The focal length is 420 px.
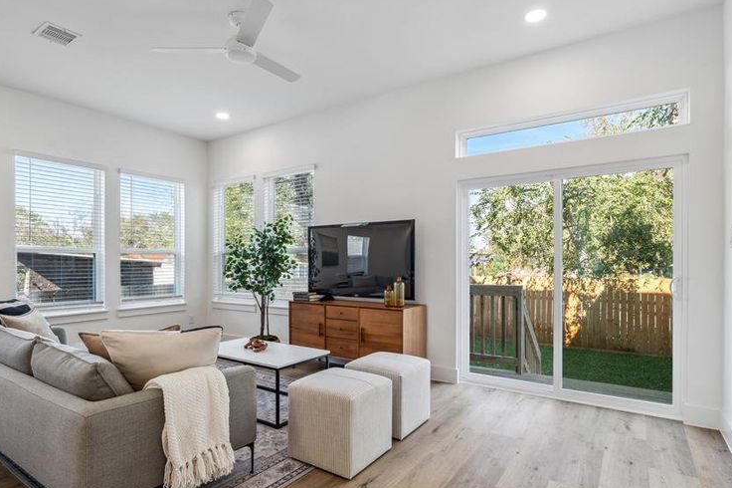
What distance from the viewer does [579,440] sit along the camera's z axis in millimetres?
2752

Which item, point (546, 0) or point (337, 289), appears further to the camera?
point (337, 289)

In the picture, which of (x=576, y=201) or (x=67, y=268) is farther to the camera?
(x=67, y=268)

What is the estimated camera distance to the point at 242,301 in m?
5.82

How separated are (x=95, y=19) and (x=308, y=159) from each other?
2513 mm

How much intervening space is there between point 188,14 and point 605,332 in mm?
4060

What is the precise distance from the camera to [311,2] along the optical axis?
303 centimetres

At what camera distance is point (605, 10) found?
10.4 ft

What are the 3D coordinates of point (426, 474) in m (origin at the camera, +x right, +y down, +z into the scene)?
(0.33, 1.28, 2.28)

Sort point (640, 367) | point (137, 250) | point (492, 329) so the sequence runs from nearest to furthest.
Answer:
point (640, 367), point (492, 329), point (137, 250)

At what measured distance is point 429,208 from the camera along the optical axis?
4.27 metres

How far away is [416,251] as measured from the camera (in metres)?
4.32

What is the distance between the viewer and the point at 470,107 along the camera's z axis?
409 centimetres

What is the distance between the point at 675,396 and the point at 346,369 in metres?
2.51

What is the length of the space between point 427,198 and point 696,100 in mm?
2191

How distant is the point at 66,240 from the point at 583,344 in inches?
213

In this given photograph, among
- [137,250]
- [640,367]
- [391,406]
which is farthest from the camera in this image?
[137,250]

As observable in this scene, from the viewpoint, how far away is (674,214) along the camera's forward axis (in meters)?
3.24

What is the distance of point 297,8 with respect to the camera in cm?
309

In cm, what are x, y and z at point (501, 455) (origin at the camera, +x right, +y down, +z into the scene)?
(83, 129, 253)

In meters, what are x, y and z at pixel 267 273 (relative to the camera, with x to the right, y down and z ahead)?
(-0.92, 0.28, 3.87)

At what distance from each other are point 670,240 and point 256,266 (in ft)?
11.2
